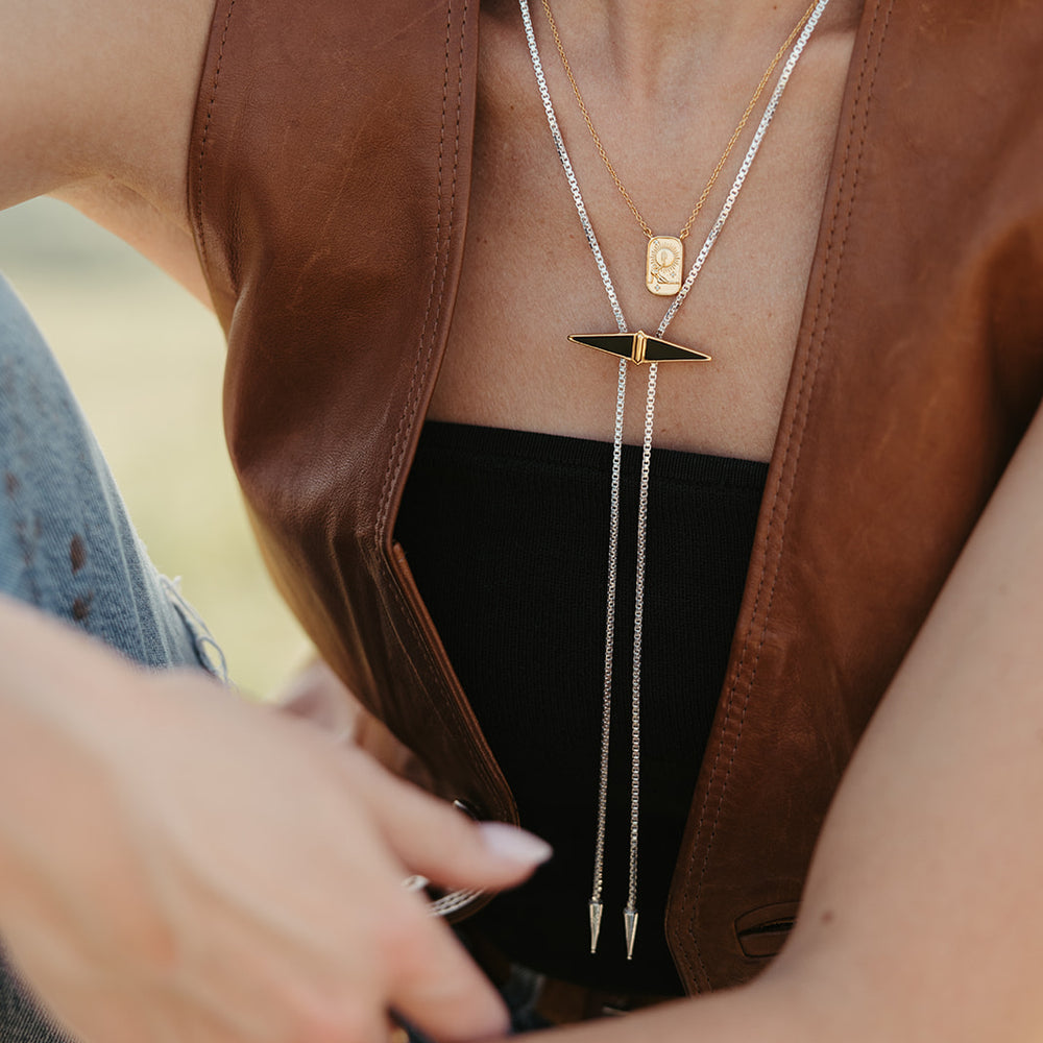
Along the viewing direction, how far away is the black top? Reply in plain English. About 58.3 cm from the camera.
